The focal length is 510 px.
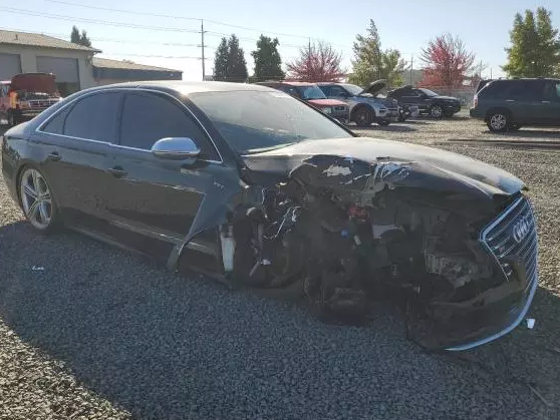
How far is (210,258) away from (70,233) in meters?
2.34

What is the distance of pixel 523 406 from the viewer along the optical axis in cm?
242

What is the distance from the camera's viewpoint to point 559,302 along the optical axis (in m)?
3.51

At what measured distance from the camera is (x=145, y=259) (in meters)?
4.42

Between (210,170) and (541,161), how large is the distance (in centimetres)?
840

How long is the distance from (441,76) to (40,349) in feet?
159

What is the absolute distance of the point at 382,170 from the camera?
288cm

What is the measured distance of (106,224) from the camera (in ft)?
14.3

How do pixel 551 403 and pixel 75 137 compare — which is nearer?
pixel 551 403

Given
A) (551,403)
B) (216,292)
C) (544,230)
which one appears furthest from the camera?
(544,230)

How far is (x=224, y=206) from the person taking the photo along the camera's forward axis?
11.2 ft

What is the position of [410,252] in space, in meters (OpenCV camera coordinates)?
(0.72, 0.23, 2.83)

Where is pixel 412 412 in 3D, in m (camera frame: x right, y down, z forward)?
(0.62, 0.95, 2.39)

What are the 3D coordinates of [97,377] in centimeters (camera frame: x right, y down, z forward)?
(-96, 88, 268)

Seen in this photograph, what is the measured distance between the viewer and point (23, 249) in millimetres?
4713

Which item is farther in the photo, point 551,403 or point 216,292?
point 216,292

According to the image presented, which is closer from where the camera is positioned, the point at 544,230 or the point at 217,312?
the point at 217,312

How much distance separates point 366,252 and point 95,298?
78.9 inches

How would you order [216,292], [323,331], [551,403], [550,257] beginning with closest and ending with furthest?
1. [551,403]
2. [323,331]
3. [216,292]
4. [550,257]

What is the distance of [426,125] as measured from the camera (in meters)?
20.6

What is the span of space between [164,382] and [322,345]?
923 mm

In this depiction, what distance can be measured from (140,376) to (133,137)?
2.14 metres

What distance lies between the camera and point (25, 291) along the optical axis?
3.79 m
